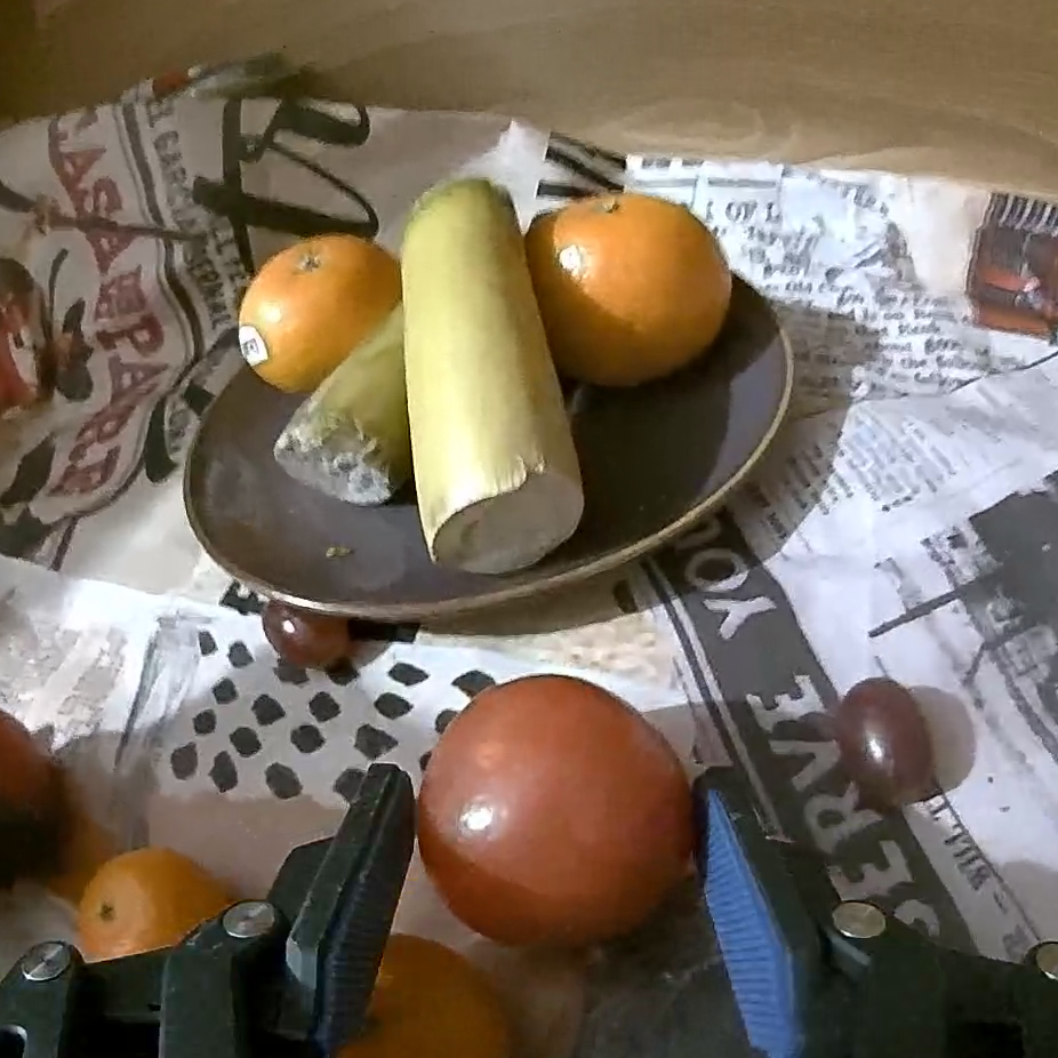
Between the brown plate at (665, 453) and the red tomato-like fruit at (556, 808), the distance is 11.6 cm.
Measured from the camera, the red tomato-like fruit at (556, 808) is 9.9 cm away.
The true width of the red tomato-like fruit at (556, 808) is 4.4 cm.
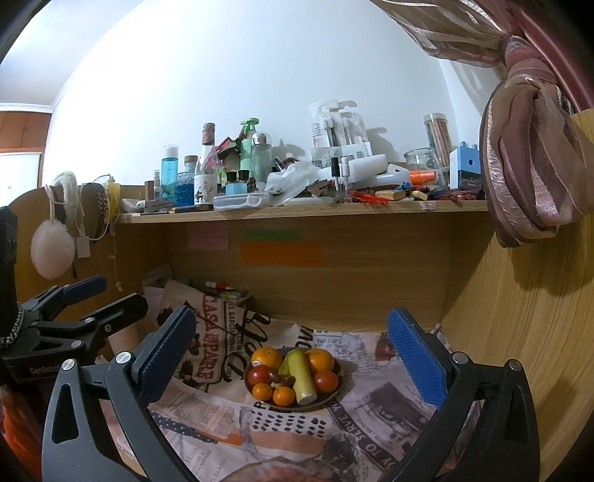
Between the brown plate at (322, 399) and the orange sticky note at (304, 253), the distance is 33.0 cm.
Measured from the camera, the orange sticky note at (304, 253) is 54.6 cm away.
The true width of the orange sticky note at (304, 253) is 6.1 cm.
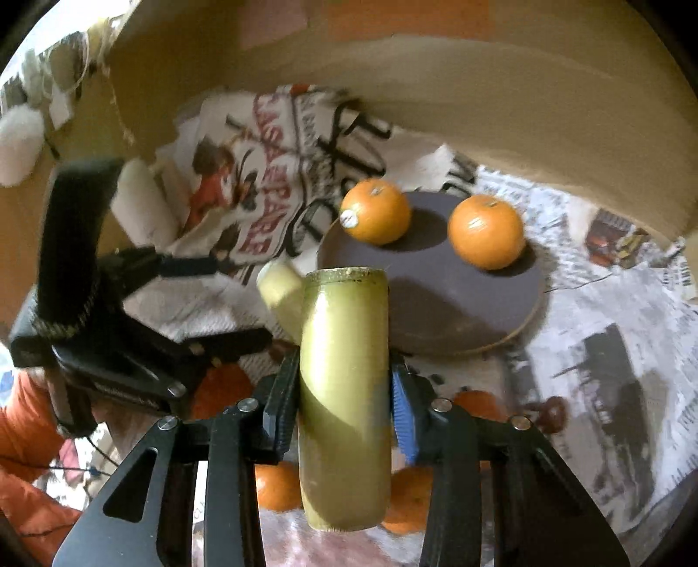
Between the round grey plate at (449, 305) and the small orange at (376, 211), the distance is 9.6 cm.
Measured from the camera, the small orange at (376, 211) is 21.6 cm away.
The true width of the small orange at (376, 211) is 6.2 cm.
